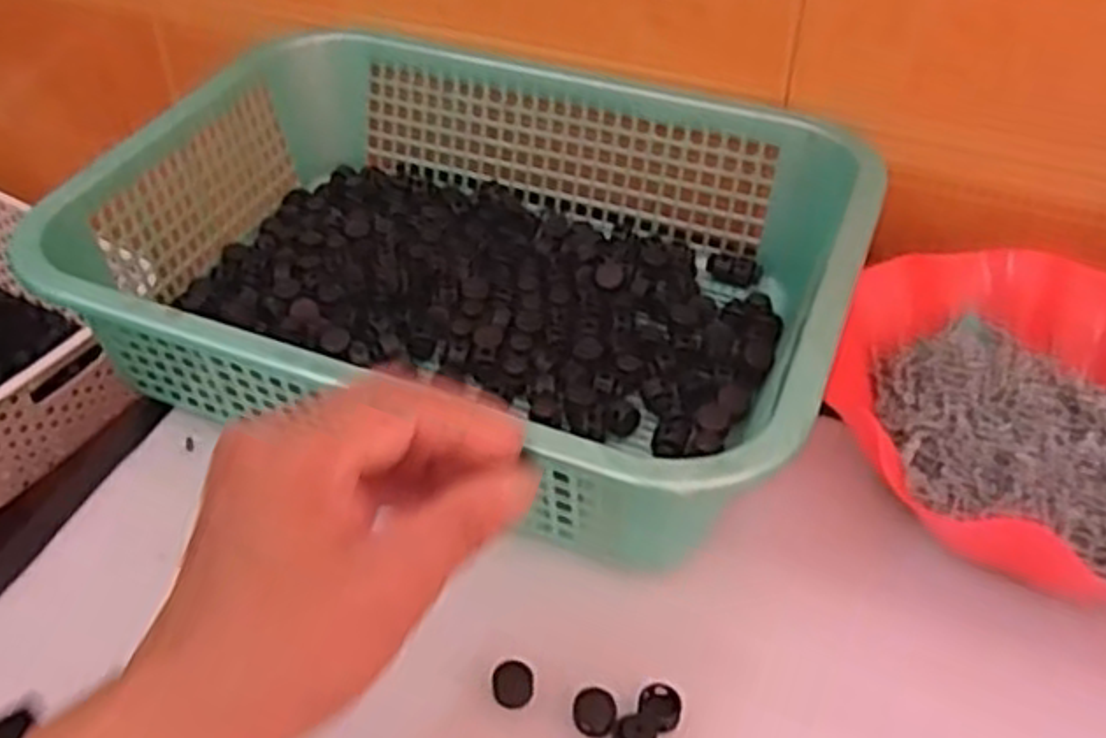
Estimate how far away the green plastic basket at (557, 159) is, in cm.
57.3
